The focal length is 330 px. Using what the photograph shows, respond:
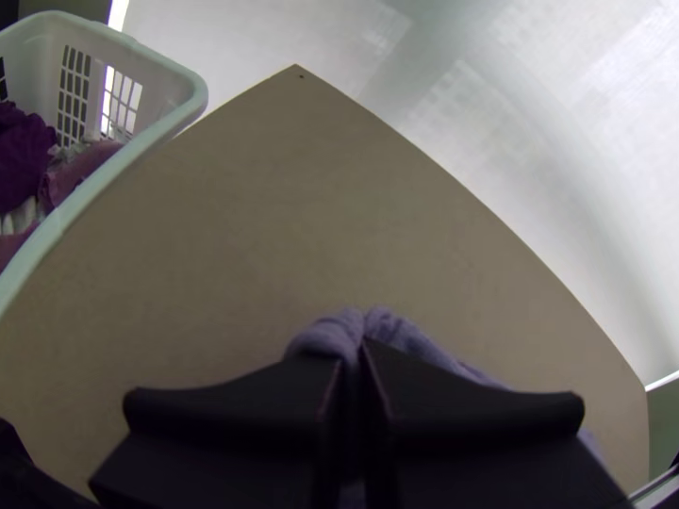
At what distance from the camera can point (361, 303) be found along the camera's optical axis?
246 millimetres

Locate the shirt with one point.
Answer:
(338,330)

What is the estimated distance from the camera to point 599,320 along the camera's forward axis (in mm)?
612

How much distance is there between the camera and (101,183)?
7.42 inches

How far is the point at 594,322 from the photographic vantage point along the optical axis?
49.9 centimetres

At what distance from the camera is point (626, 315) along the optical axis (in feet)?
1.85

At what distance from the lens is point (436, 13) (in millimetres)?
325

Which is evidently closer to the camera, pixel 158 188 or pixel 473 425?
pixel 473 425

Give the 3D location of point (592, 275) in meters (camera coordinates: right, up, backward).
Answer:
(0.530, -0.042, -0.531)

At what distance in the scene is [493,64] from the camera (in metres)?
0.35

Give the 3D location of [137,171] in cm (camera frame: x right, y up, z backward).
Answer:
(-15.1, 6.2, -20.3)

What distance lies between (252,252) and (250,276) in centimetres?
1.9

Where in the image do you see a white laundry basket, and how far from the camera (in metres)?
[196, 90], 0.283 metres

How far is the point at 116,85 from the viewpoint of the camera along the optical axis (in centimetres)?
30.3

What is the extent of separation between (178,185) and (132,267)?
7.4 cm

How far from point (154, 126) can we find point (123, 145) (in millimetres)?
136

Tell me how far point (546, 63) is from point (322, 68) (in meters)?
0.32

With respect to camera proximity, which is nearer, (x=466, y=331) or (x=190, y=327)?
(x=190, y=327)

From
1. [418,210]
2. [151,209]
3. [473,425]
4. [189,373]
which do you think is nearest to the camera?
[473,425]
